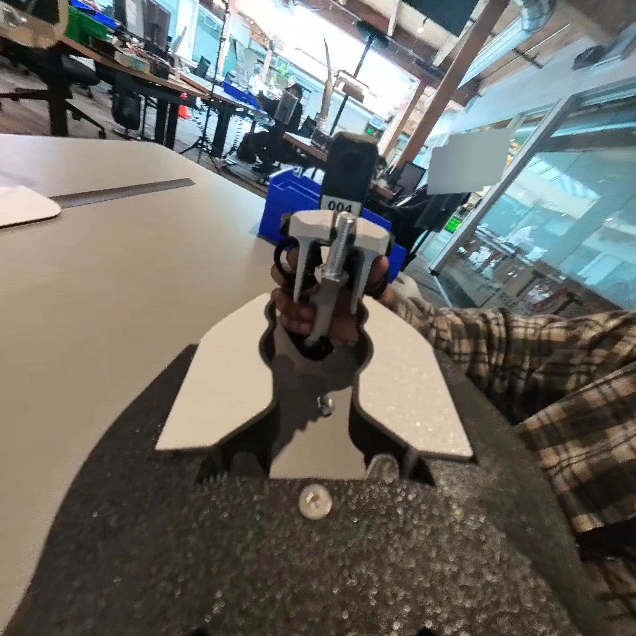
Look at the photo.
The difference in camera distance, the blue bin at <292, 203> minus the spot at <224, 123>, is -10.2 feet.
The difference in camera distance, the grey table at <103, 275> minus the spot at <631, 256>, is -5.9 feet.
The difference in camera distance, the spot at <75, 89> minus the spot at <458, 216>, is -4.0 feet.
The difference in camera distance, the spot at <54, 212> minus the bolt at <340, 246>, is 0.5 feet.
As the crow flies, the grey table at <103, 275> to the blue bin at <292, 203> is 1.0 feet.
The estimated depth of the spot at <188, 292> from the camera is 1.0 feet.
